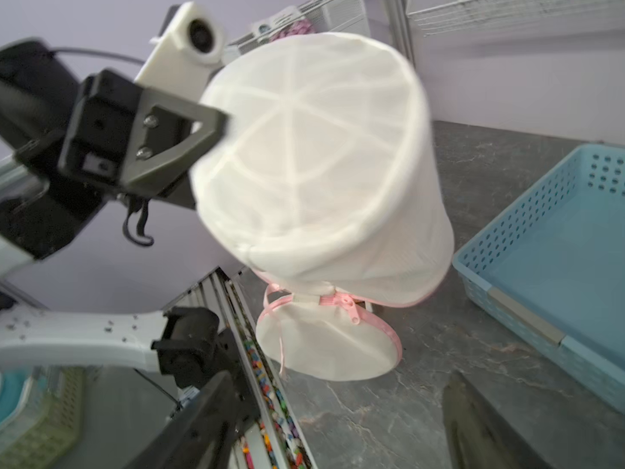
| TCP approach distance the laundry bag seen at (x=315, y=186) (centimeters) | 6.2 |
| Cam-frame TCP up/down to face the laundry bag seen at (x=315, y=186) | up |
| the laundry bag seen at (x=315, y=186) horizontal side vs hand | left |
